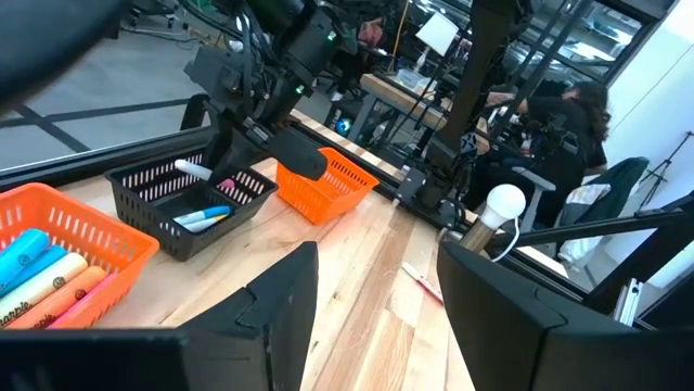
The remaining forward travel before the fingers are even with the orange basket near (90, 234) is 15.9 centimetres.
The Euclidean distance from the gripper fingertips to the black basket near (159, 193) is 37.1 centimetres.
With the gripper as reference, the orange basket near (90, 234) sits to the left.
